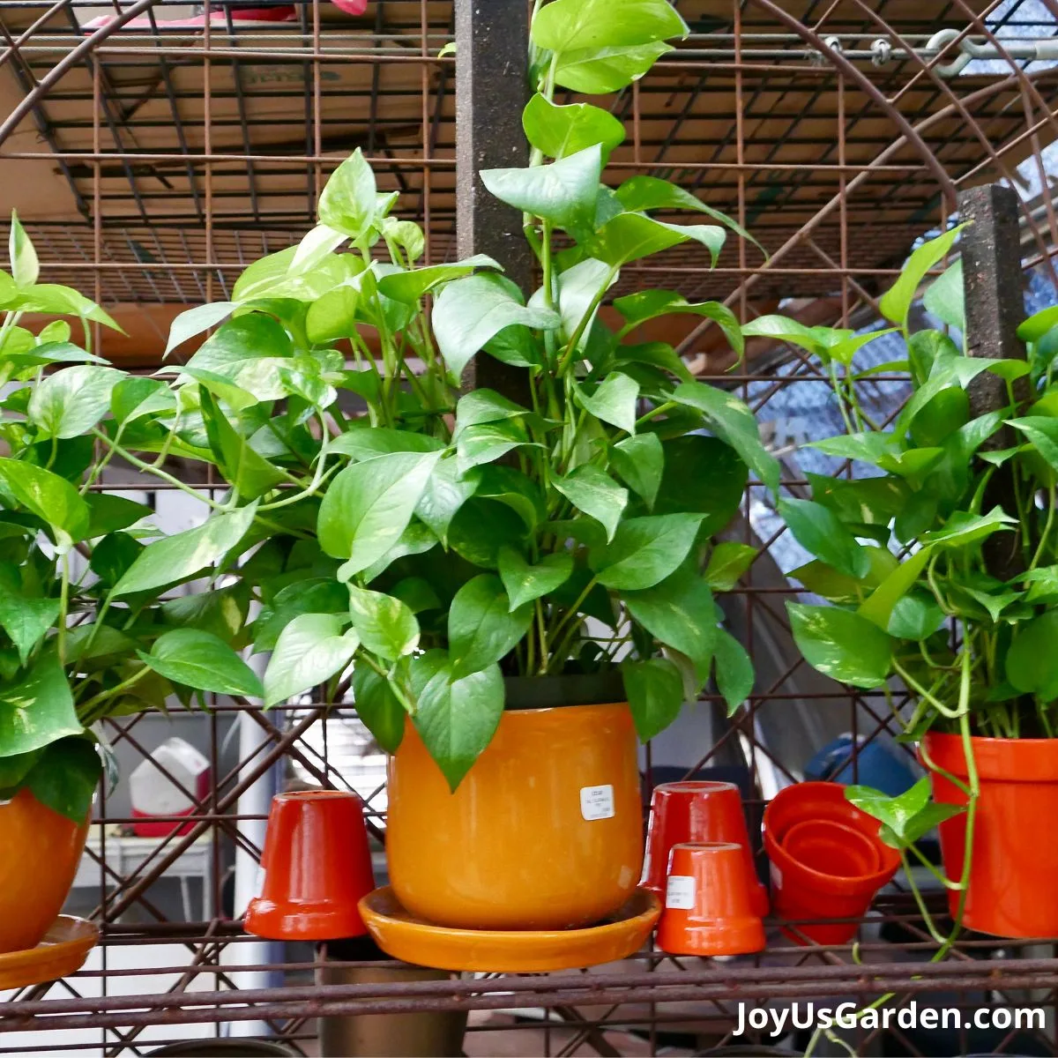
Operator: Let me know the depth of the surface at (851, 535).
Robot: Roughly 1.39 m.
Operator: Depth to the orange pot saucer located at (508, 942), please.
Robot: Roughly 1.16 m.
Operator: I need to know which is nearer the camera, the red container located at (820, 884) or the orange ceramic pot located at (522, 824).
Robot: The orange ceramic pot.
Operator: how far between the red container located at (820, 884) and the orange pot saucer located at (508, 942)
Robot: Roughly 0.37 m.
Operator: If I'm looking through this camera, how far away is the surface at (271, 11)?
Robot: Roughly 1.80 m.
